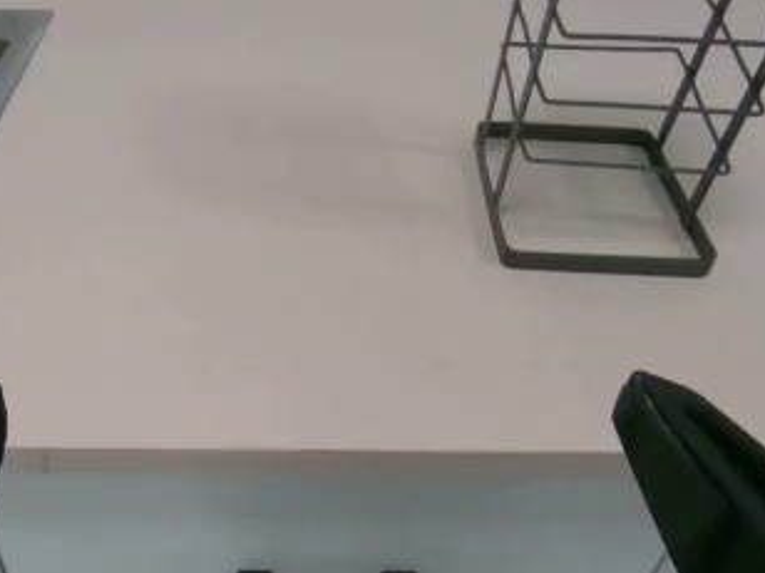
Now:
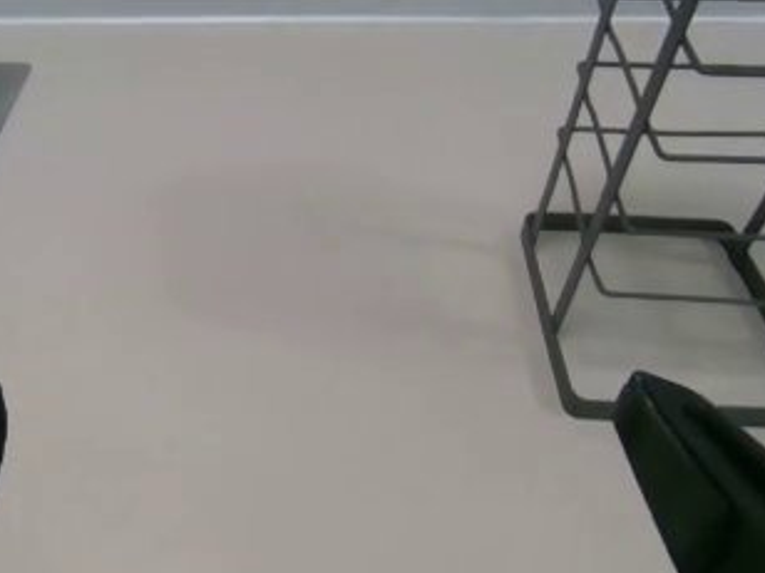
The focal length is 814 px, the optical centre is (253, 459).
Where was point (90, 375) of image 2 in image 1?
[112, 236]
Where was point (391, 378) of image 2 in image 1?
[359, 239]
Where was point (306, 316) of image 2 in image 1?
[291, 196]
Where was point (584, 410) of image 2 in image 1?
[517, 261]
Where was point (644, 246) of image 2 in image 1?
[577, 150]
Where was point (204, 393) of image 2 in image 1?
[206, 248]
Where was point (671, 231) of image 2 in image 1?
[600, 137]
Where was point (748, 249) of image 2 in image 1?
[665, 152]
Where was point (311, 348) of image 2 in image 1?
[294, 218]
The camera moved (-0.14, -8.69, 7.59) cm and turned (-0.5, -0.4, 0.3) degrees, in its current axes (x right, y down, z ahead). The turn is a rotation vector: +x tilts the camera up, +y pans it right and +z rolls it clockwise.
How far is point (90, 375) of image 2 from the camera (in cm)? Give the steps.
Same point in image 1: (112, 236)
Lens distortion: small
With the camera's turn undone = (112, 236) rotated by (0.5, 0.4, -0.3) degrees = (116, 229)
Shift in y = 229 - 375 = -146 px
Pixels from centre = 229 - 459 = -230 px
Depth = (focal length · move down - pixels from centre · move ahead) / shift = (814 · (-8.69) - (-230) · 7.59) / (-146) = (-7073.66 - (-1745.7)) / (-146) = -5327.96 / (-146) = 36.5 cm
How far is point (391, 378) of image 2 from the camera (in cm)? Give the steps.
Same point in image 1: (359, 239)
Lens distortion: small
With the camera's turn undone = (359, 239) rotated by (0.5, 0.4, -0.3) degrees = (364, 231)
Shift in y = 231 - 378 = -147 px
Pixels from centre = 231 - 459 = -228 px
Depth = (focal length · move down - pixels from centre · move ahead) / shift = (814 · (-8.69) - (-228) · 7.59) / (-147) = (-7073.66 - (-1730.52)) / (-147) = -5343.14 / (-147) = 36.3 cm
